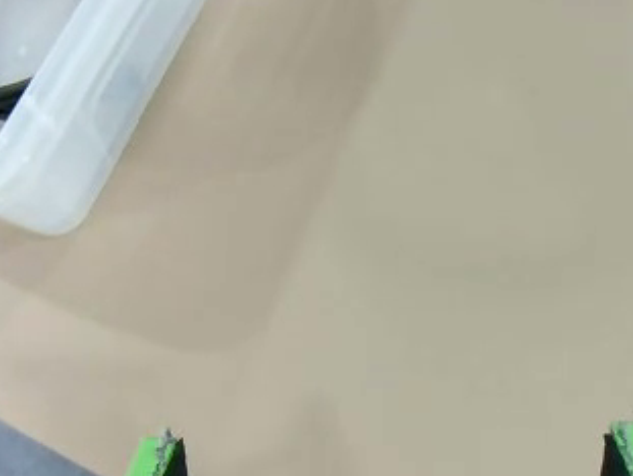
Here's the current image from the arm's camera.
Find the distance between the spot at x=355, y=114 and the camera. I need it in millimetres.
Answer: 385 millimetres or so.
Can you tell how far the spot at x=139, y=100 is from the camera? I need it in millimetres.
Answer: That's 382 millimetres.
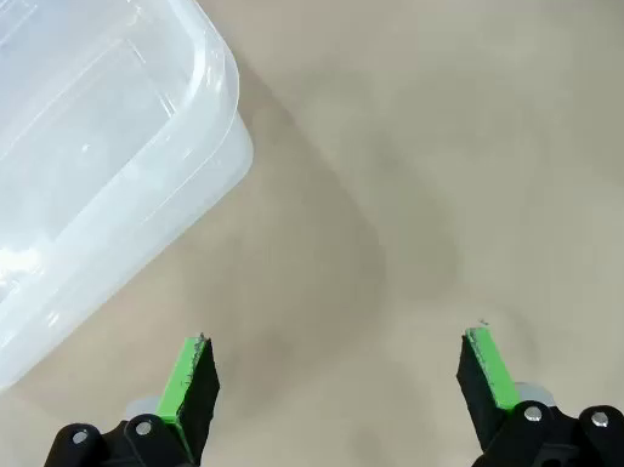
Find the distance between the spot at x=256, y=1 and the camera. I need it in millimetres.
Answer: 271 millimetres or so.
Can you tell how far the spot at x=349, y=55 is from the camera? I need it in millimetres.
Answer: That's 255 millimetres.
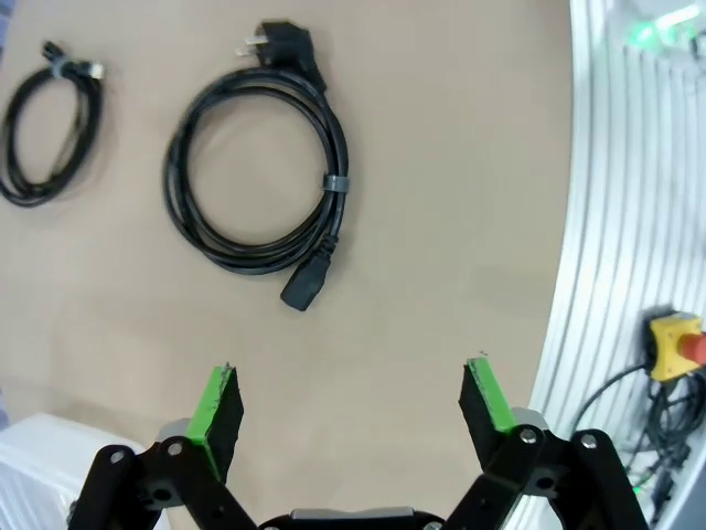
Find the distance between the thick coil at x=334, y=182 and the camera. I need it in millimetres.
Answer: 273 millimetres or so.
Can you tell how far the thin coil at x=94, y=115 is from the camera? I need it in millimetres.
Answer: That's 277 millimetres.
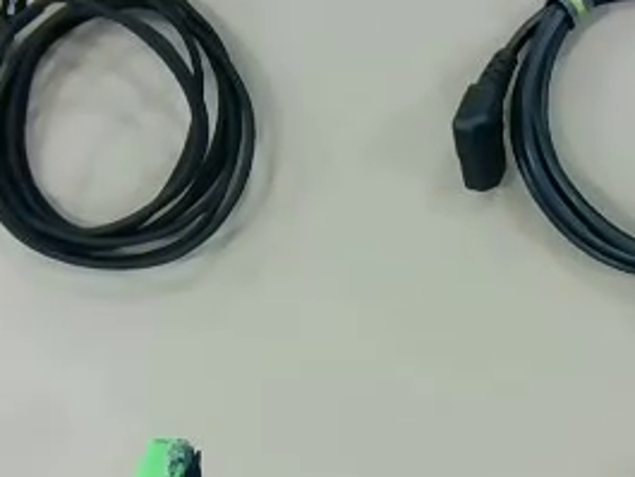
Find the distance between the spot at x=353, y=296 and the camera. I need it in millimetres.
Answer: 383 millimetres or so.
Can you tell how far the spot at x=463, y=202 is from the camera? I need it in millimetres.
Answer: That's 376 millimetres.
